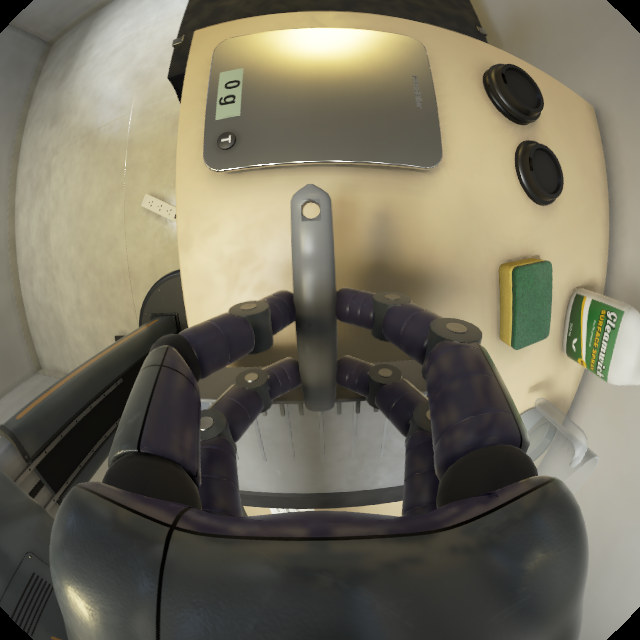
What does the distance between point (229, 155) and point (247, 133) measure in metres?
0.03

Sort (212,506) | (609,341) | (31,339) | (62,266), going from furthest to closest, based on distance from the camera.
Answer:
(31,339)
(62,266)
(609,341)
(212,506)

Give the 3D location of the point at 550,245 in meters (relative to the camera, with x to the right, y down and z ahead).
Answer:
(0.289, -0.094, 0.224)

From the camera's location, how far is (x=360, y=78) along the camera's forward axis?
162mm

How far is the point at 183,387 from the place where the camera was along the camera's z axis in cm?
6.5

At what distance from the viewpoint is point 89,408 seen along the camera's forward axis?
1.390 feet

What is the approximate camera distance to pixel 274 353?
0.26 meters

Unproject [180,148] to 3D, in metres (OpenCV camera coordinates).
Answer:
(-0.141, -0.173, 0.195)

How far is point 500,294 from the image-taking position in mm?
241

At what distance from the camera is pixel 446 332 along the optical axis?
8.4 cm

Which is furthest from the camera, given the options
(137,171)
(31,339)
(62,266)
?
(31,339)

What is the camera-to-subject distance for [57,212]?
957 mm

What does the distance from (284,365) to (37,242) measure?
227.7cm

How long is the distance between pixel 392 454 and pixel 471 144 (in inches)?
13.19

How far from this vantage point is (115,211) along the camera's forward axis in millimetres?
1001

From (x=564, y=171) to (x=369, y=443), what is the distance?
0.42m

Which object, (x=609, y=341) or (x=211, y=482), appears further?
(x=609, y=341)

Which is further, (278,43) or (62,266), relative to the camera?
(62,266)

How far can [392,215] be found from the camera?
22.1cm

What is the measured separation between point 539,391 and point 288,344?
15.16 inches

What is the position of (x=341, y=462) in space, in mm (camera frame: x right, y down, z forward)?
(22, 145, 236)

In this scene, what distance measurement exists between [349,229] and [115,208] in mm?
1460

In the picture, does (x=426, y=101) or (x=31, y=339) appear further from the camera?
(x=31, y=339)
